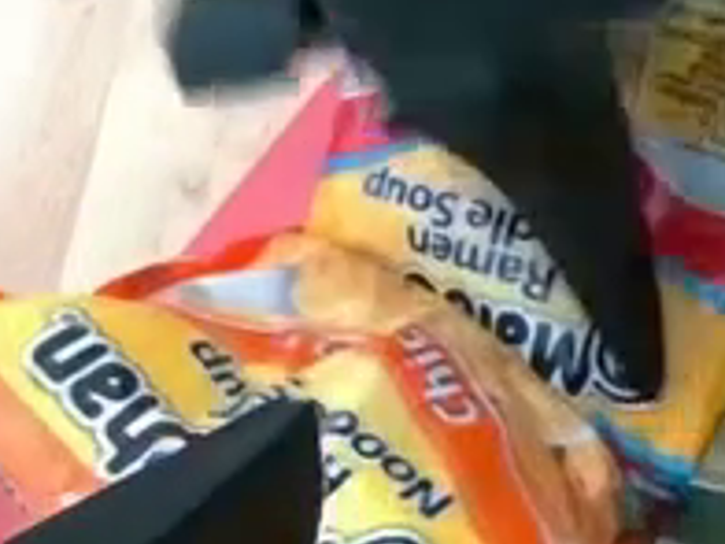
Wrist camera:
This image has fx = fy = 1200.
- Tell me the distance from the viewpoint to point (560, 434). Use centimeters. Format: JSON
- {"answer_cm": 21.4}
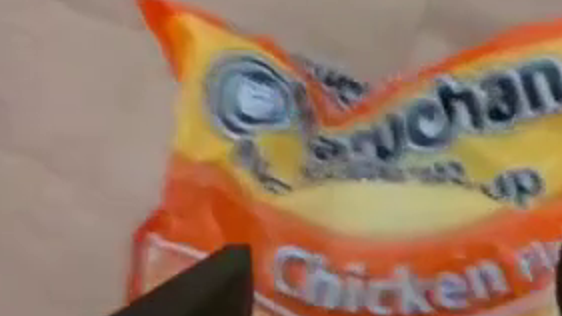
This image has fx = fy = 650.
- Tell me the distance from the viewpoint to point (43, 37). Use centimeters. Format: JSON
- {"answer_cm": 19.6}
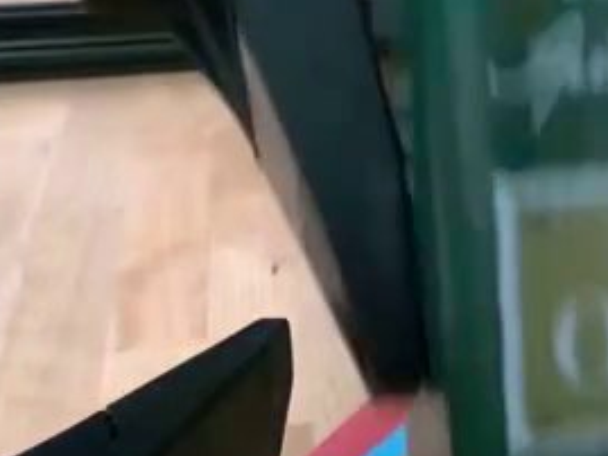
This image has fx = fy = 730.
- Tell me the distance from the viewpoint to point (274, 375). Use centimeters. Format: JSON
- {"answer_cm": 9.9}
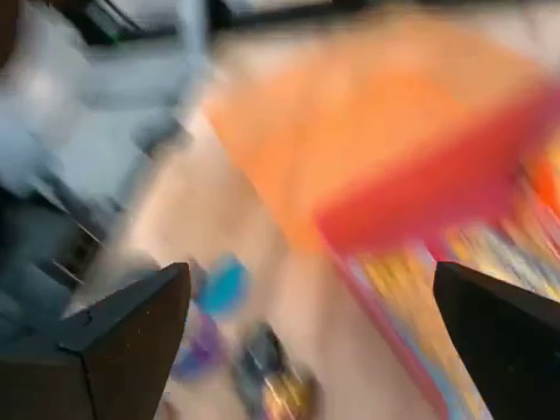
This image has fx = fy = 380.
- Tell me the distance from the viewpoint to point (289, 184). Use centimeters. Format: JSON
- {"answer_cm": 38.0}
